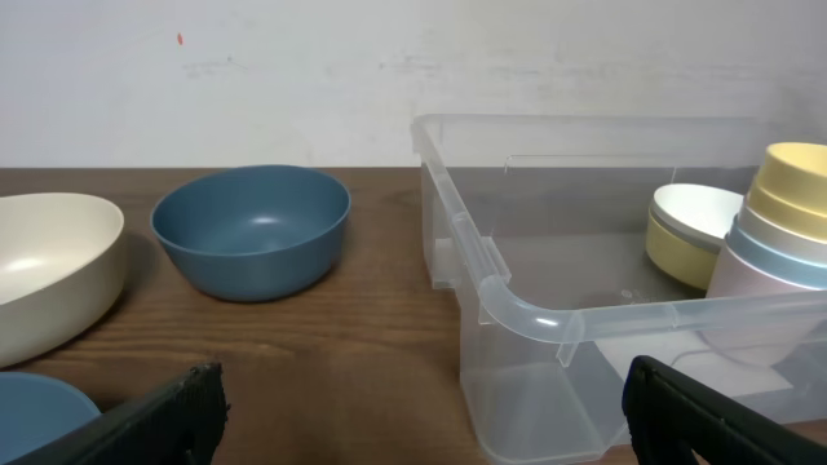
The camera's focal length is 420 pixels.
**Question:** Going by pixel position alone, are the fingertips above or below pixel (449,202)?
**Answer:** below

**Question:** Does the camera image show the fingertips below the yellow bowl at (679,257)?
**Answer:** yes

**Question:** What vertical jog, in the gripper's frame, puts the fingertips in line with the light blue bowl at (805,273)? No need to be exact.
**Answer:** 61 millimeters down

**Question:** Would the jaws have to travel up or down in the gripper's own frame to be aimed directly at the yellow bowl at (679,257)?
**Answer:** down

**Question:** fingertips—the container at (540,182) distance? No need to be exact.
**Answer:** 376 millimeters

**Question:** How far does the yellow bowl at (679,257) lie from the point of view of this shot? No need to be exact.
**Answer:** 375 millimeters

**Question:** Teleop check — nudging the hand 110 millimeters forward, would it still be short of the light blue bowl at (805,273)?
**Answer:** yes

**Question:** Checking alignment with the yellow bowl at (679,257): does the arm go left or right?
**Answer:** right

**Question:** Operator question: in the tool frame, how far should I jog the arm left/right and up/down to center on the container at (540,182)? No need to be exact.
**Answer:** 129 millimeters right and 73 millimeters down

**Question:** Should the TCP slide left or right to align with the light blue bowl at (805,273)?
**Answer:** right

